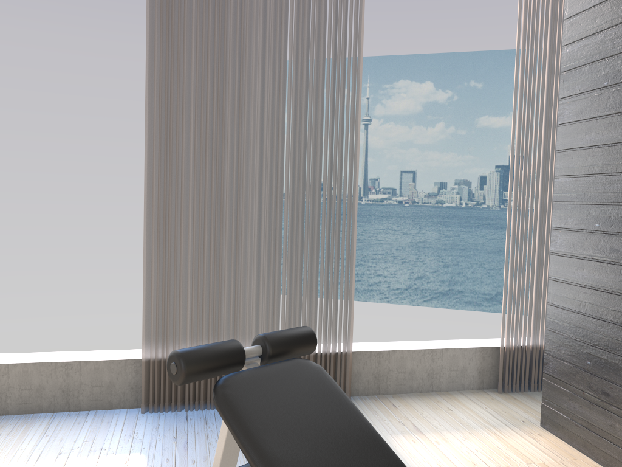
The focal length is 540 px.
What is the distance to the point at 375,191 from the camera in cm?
3233

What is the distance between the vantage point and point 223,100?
8.96 ft

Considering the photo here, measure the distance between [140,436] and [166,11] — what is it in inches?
79.9

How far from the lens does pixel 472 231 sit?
101ft

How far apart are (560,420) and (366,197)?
98.9 feet

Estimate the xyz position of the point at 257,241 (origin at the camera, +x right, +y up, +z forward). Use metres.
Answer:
(-0.28, -0.04, 2.83)

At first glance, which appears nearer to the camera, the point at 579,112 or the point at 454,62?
the point at 579,112

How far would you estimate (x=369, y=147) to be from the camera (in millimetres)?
32313

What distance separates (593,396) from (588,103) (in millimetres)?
1311

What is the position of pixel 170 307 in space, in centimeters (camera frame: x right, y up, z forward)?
(-72, -38, 275)

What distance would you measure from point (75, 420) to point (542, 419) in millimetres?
2328

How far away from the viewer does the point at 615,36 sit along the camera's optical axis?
2.30m

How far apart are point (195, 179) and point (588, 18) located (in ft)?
6.55

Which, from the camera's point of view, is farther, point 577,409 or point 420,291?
point 420,291

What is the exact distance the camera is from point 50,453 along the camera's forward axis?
229 centimetres

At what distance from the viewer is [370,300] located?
107 ft

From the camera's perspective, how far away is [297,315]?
9.48ft

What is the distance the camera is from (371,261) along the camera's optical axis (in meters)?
32.6

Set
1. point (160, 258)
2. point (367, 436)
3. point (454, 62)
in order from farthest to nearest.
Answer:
point (454, 62)
point (160, 258)
point (367, 436)

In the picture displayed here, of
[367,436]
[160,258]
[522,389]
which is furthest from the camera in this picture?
[522,389]

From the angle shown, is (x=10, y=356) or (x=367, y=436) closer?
(x=367, y=436)

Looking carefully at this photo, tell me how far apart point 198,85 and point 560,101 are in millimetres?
1787

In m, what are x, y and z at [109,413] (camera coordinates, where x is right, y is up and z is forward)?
(-1.02, -0.91, 2.74)
